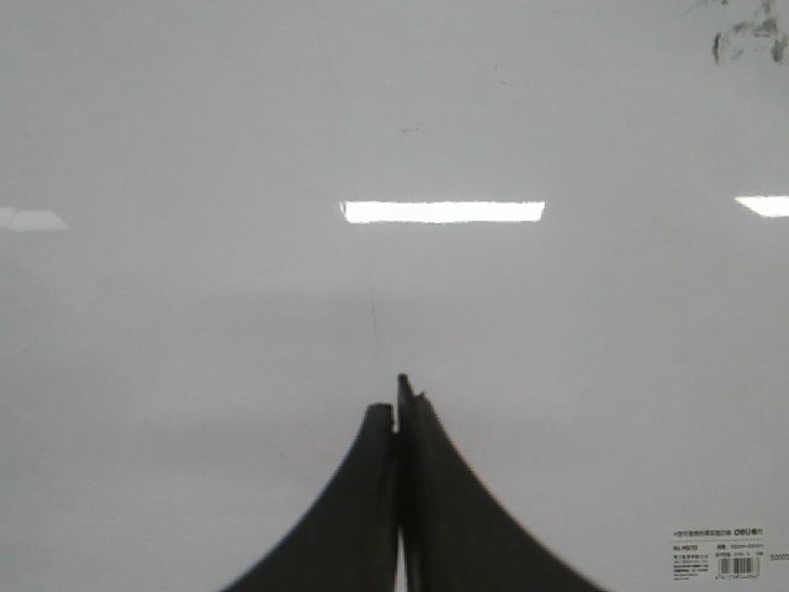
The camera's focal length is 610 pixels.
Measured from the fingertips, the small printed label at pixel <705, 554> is 313 mm away.
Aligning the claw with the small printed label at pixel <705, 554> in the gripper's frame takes 173 mm to the right and 194 mm down.
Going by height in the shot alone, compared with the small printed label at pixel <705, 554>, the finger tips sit higher.
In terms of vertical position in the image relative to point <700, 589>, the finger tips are further up.
